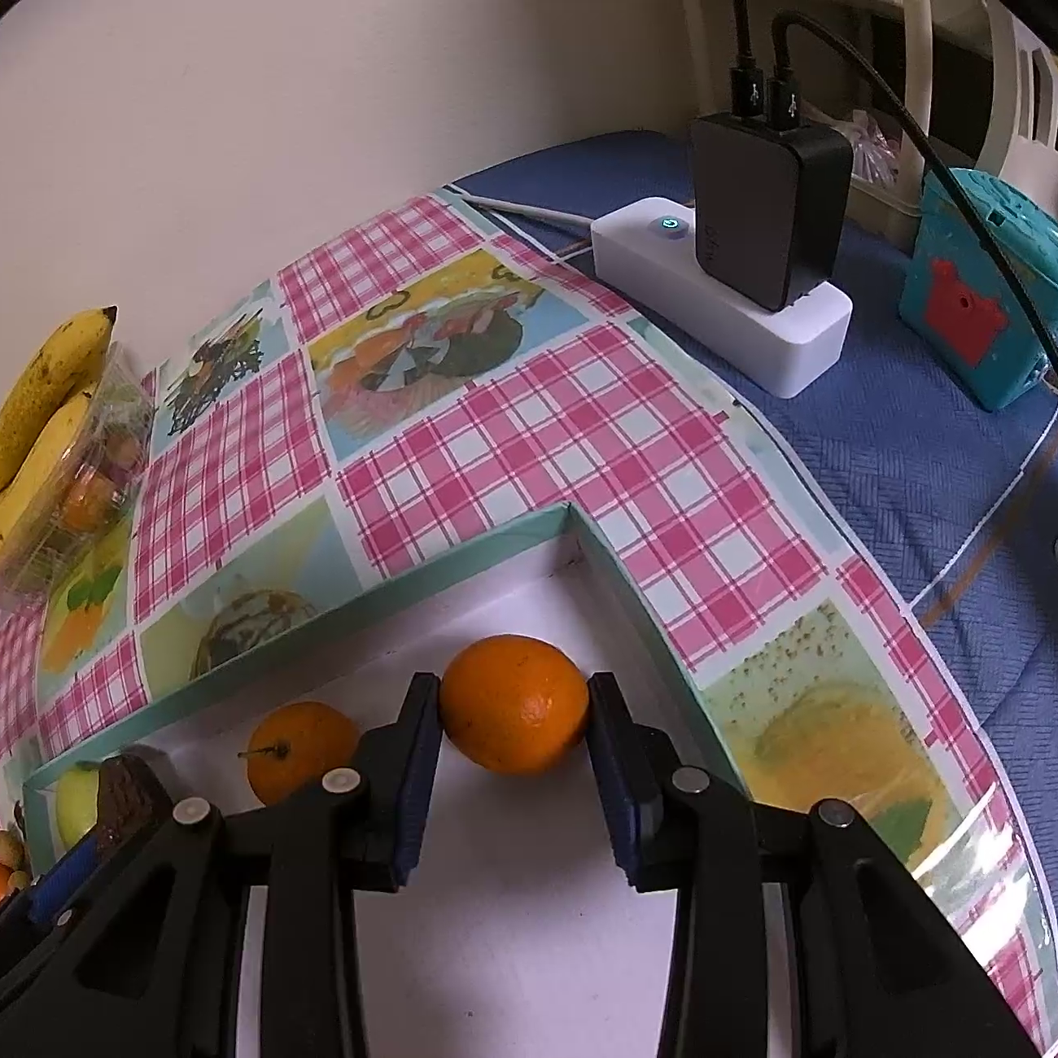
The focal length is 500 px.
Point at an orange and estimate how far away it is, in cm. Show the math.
Position in the image: (515, 705)
Endpoints: (439, 697), (586, 714)
Span in the image = sqrt((586 - 439)^2 + (714 - 697)^2) = 148 px
Physical span: about 3.3 cm
Distance = focal length * physical span / span in the image = 500 * 3.3 / 148 = 11.1 cm
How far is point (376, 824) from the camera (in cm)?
6.9
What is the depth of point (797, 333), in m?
0.138
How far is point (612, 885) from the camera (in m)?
0.107
